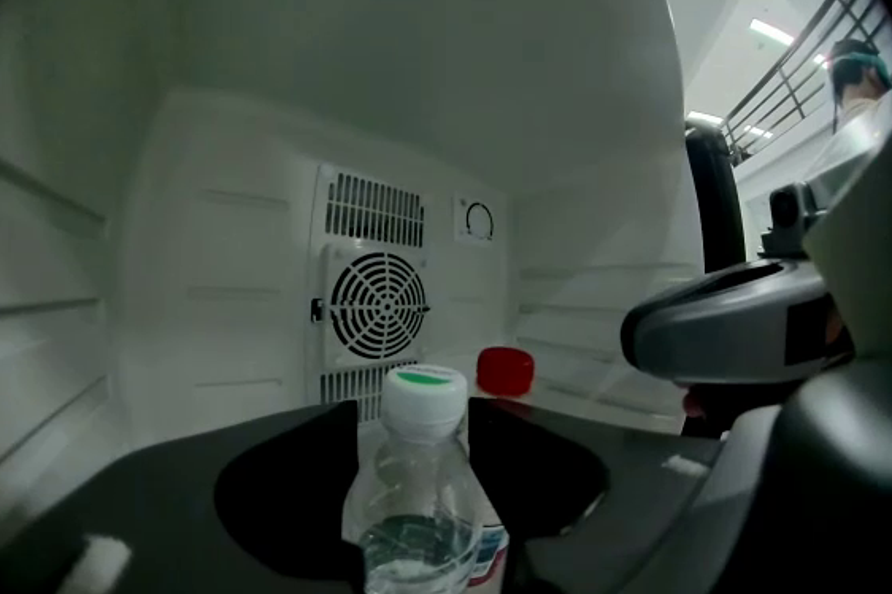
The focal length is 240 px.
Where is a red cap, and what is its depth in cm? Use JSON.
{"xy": [507, 370], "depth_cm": 12.2}
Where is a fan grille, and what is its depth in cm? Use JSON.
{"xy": [378, 305], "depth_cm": 17.7}
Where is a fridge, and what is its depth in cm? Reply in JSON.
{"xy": [229, 266], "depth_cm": 12.7}
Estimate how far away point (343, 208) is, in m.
0.170
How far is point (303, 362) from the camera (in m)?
0.154
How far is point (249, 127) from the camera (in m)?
0.126
